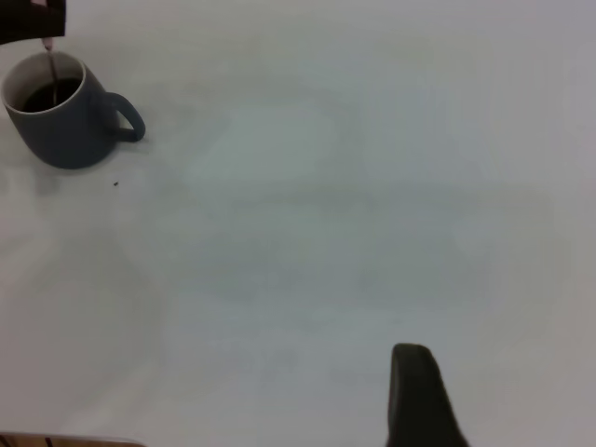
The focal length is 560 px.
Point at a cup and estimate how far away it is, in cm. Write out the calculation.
Position in the image: (65, 130)
Edges: (20, 136), (102, 87)
Apparent span = sqrt((102 - 20)^2 + (136 - 87)^2) = 96 px
Real span ≈ 9.1 cm
Depth = focal length * real span / apparent span = 560 * 9.1 / 96 = 53.1 cm
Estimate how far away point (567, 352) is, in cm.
47.9
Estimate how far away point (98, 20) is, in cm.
70.7
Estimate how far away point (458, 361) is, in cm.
47.8
